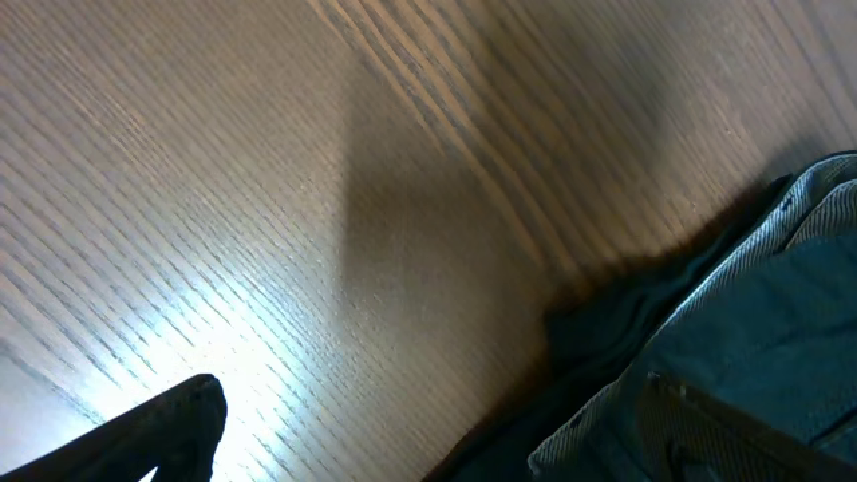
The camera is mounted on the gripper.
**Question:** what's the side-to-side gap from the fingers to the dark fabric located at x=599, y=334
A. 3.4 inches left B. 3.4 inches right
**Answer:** B

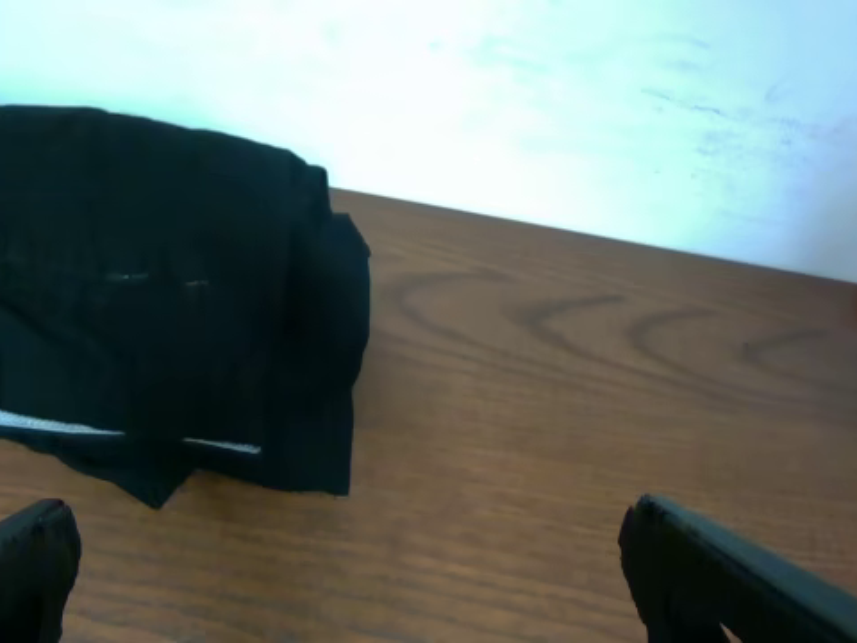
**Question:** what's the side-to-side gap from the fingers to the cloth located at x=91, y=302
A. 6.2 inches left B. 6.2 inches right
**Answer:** A

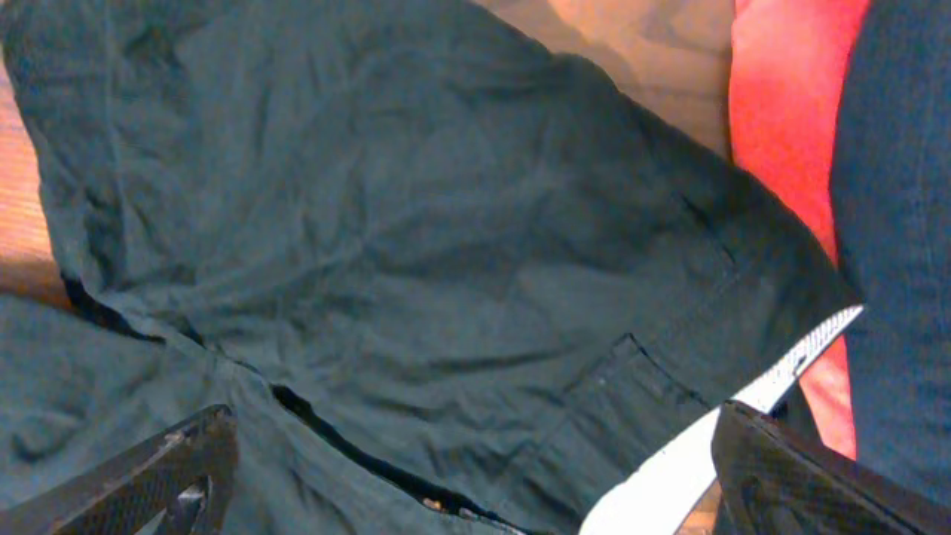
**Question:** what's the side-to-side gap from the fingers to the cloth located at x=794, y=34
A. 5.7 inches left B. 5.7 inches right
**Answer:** B

